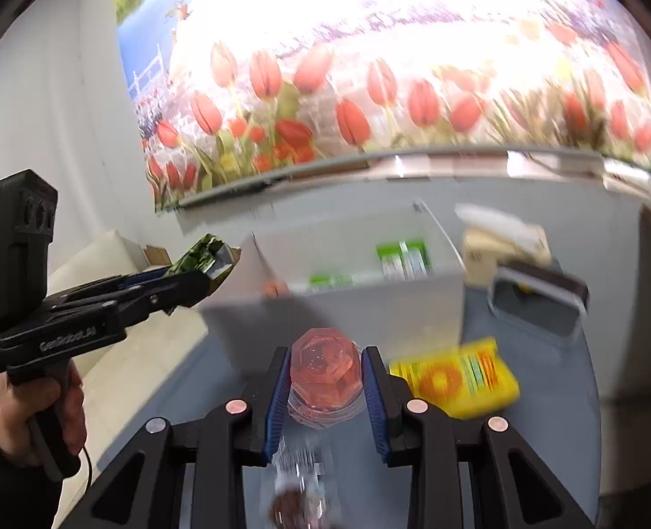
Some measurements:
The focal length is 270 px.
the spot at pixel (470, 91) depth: 36.6 cm
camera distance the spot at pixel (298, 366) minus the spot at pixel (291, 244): -33.0 cm
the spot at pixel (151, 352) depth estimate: 82.2 cm
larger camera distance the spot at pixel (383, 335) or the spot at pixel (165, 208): The spot at pixel (165, 208)
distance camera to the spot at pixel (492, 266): 33.1 cm
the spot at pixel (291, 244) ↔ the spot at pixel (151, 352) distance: 78.3 cm
